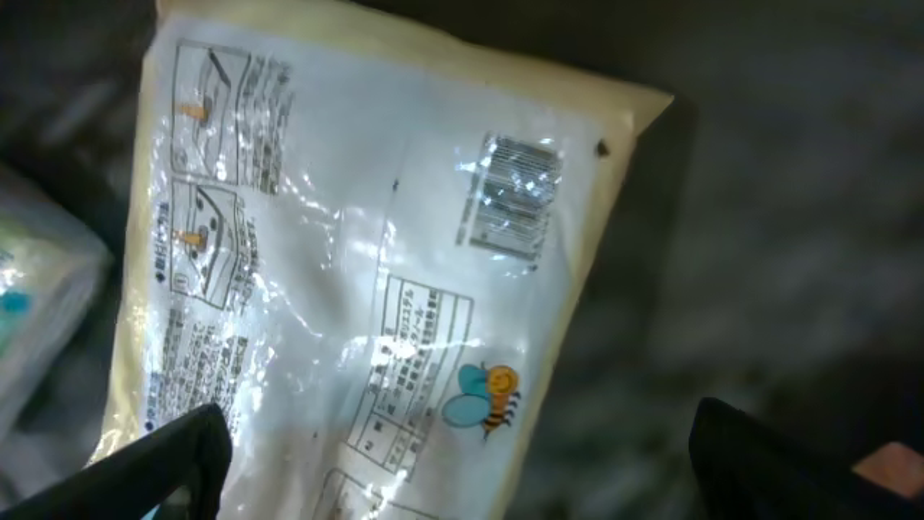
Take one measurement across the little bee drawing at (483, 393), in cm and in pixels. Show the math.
Physical span ~ 1.3 cm
Edges: (473, 426), (493, 367)
Span in the image = sqrt((493 - 473)**2 + (426 - 367)**2) = 62 px
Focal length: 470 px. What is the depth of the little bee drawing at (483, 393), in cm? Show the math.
Distance from the camera = focal length * physical span / span in the image = 470 * 1.3 / 62 = 9.9 cm
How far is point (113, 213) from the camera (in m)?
0.14
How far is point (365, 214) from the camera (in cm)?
10.2
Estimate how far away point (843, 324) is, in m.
0.14
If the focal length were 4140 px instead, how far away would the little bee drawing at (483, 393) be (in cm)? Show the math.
Distance from the camera = focal length * physical span / span in the image = 4140 * 1.3 / 62 = 86.8 cm
